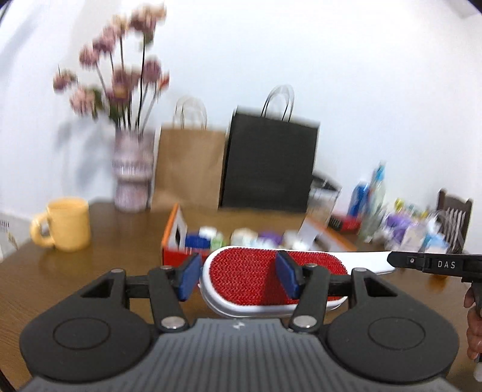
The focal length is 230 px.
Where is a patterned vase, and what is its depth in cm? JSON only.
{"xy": [133, 178], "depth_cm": 58.1}
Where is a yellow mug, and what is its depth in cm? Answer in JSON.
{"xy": [68, 223], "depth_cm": 32.3}
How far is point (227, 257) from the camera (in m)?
0.156
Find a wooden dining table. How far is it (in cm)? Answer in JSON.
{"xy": [105, 241], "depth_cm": 40.4}
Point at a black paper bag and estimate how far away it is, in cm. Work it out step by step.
Position in the image: (268, 163)
Edge pixels: (227, 143), (315, 152)
Apparent size = √((315 − 227)² + (152 − 143)²) = 88 px
Actual size ≈ 25.6 cm
Depth = focal length × actual size ÷ apparent size = 230 × 25.6 ÷ 88 = 66.9 cm
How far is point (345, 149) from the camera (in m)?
0.749
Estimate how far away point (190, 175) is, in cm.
64.5
